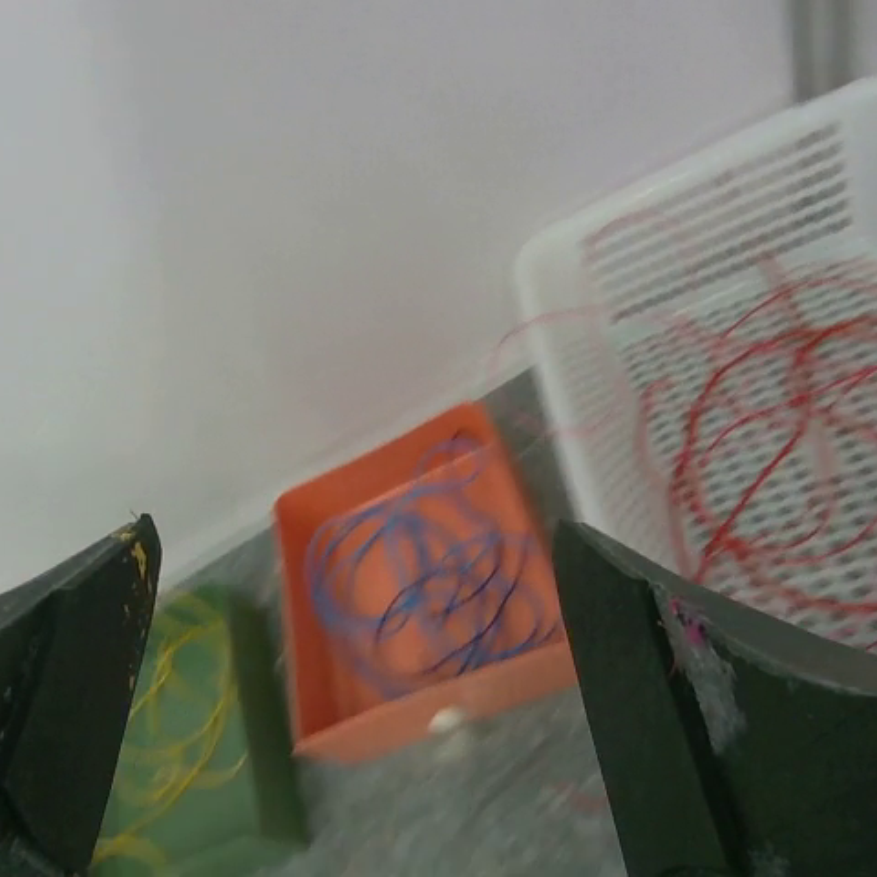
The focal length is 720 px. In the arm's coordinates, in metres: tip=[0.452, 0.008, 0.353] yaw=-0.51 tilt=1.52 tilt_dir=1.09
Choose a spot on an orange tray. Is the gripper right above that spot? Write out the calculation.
Orange tray: pixel (362, 729)
Spot straight below the gripper: (668, 799)
Offset right in the image ~ -0.160 m
Offset up in the image ~ 0.046 m
Image right, in the arm's axes = (cos(yaw), sin(yaw)) = (cos(-0.51), sin(-0.51)) = (0.873, -0.488)
Image up, in the arm's axes = (-sin(yaw), cos(yaw)) = (0.488, 0.873)
Move = offset right * image right + offset up * image up = -0.160 * (0.873, -0.488) + 0.046 * (0.488, 0.873) = (-0.117, 0.118) m
Target = tip + move = (0.452, 0.008) + (-0.117, 0.118) = (0.335, 0.126) m
Length of the move = sqrt((-0.117)**2 + 0.118**2) = 0.166 m
Lined up (within 0.02 m)? 0.166 >= 0.02, so no
